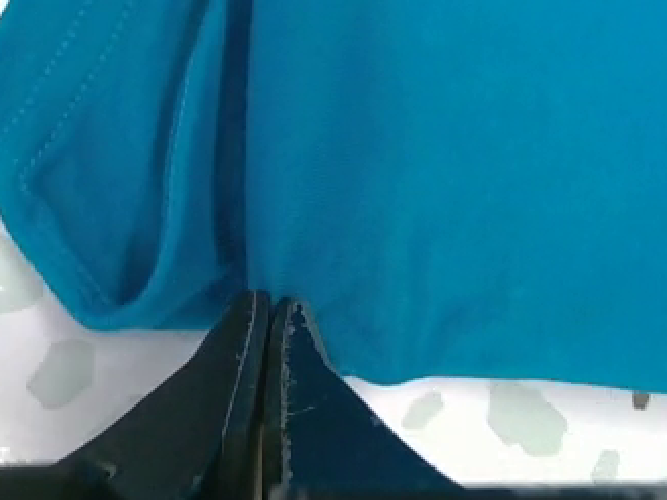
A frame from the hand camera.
In terms of distance from the camera, does point [265, 364] exceed point [196, 198]? Answer yes or no.
=> no
Quick one: depth of point [13, 116] (mm)?
=> 154 mm
Estimate depth: point [43, 399]. Report lengths in mm.
=> 169 mm
